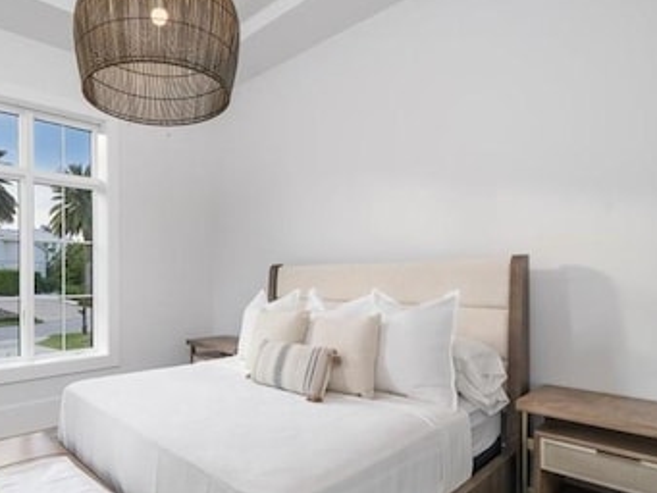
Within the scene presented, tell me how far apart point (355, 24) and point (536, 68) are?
1.31m

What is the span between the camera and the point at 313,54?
12.2ft

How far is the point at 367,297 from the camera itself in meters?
2.72

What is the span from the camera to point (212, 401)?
1.85 metres

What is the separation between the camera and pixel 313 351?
2.17 metres

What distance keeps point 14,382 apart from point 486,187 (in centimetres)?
345

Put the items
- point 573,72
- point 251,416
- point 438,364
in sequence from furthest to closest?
point 573,72 > point 438,364 > point 251,416

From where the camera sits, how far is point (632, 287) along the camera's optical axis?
2.54m

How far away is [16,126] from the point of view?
3.01 metres

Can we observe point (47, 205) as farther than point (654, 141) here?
Yes

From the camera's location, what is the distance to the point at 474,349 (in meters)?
2.41

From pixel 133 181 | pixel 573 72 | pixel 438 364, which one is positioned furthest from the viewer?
pixel 133 181

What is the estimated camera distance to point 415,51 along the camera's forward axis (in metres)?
3.22

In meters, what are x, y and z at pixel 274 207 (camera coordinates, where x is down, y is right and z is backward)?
(-0.33, -0.53, -3.91)

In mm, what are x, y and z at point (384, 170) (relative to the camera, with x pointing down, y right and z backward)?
(-509, 314, -3296)

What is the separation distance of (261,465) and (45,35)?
136 inches

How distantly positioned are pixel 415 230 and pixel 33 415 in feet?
10.1

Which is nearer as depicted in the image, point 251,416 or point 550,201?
point 251,416

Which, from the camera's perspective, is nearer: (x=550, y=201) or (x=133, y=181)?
(x=550, y=201)

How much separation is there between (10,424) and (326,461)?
2.71 metres

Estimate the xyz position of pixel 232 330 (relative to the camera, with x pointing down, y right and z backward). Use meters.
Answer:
(0.82, -0.97, -4.12)

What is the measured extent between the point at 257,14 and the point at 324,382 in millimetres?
2800

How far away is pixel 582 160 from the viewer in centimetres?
268
